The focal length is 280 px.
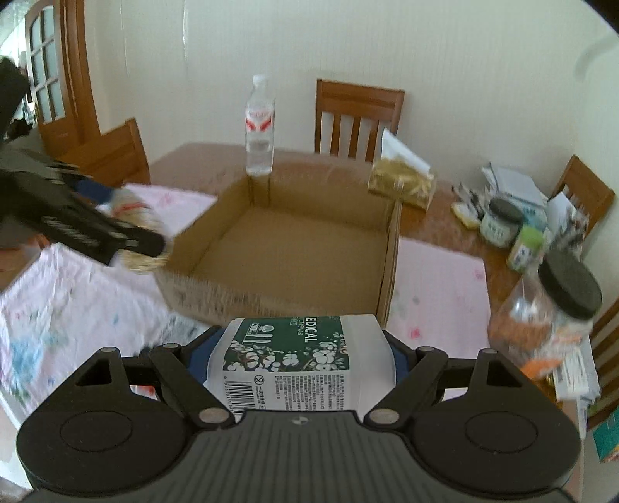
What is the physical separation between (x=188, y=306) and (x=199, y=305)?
0.069 feet

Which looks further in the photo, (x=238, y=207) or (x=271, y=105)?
(x=271, y=105)

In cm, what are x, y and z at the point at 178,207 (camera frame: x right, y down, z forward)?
(-22.9, -11.1, 50.5)

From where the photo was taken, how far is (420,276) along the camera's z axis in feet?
1.282

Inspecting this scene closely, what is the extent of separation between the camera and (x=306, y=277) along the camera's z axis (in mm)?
365

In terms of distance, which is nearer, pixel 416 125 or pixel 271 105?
pixel 271 105

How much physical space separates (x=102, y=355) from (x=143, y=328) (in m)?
0.274

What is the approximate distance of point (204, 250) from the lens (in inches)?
15.20

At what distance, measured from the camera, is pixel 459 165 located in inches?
45.66

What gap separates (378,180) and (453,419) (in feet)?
1.806

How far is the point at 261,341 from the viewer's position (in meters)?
0.112

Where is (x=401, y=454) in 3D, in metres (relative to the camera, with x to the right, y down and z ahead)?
(0.019, 0.035, 0.043)

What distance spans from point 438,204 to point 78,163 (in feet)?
2.778

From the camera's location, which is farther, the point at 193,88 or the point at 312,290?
the point at 193,88

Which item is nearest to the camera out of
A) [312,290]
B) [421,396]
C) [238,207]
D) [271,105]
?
[421,396]

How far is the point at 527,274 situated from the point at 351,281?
219 millimetres

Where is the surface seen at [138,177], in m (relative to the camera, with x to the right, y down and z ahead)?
(-0.409, -0.225, 0.627)

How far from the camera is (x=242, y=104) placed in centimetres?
128.9

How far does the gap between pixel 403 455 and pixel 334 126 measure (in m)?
1.324

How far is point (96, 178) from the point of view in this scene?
57.8 cm

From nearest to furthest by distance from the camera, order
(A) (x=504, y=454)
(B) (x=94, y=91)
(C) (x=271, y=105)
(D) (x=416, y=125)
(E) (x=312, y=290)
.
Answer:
(A) (x=504, y=454) < (E) (x=312, y=290) < (C) (x=271, y=105) < (D) (x=416, y=125) < (B) (x=94, y=91)

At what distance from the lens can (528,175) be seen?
3.389 ft

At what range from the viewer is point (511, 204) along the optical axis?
42.6 centimetres
